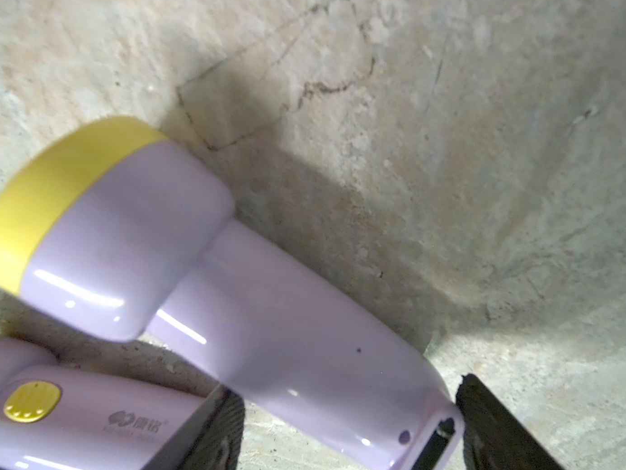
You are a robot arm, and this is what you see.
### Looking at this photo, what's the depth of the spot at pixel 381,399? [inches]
3.3 inches.

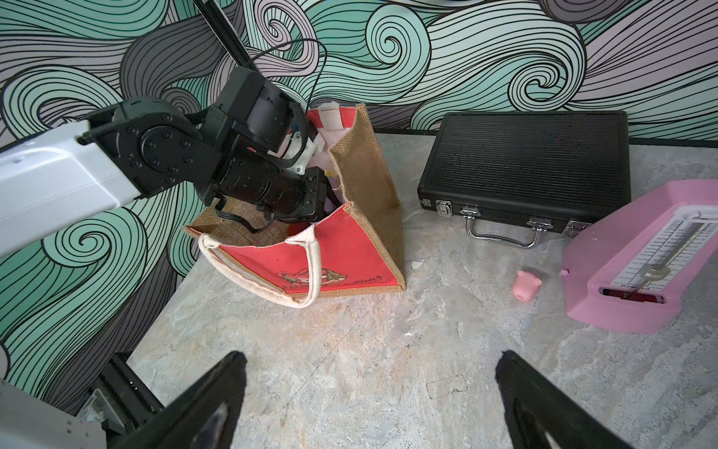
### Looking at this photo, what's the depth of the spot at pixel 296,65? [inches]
26.7 inches.

